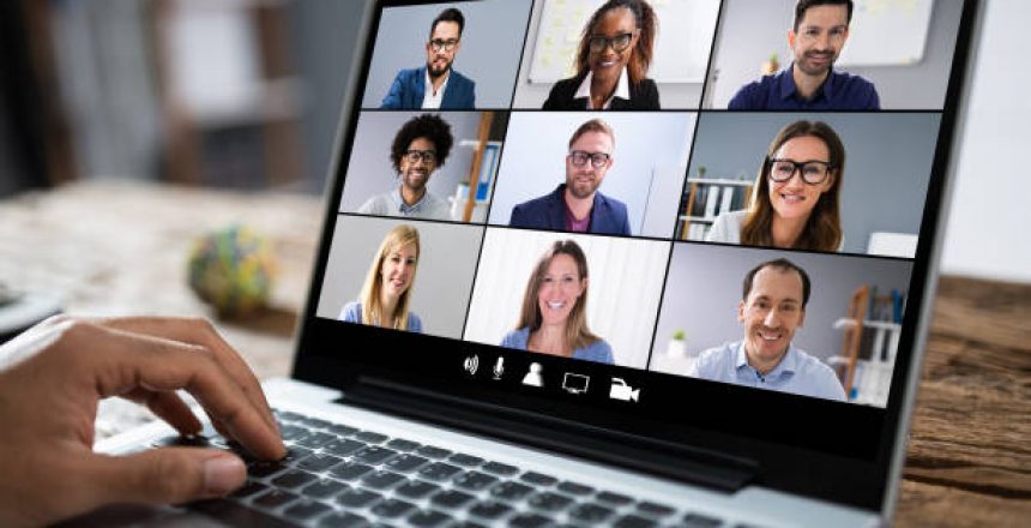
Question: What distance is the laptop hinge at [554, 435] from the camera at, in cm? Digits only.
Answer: 68.0

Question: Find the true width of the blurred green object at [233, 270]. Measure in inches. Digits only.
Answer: 3.1

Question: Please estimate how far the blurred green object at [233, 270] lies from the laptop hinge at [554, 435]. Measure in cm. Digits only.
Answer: 49.5

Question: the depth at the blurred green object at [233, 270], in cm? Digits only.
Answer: 108.6

